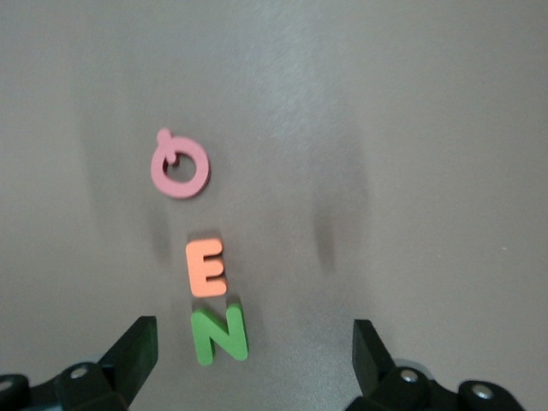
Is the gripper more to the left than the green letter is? No.
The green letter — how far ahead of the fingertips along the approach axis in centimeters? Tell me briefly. Close to 2.7 cm.
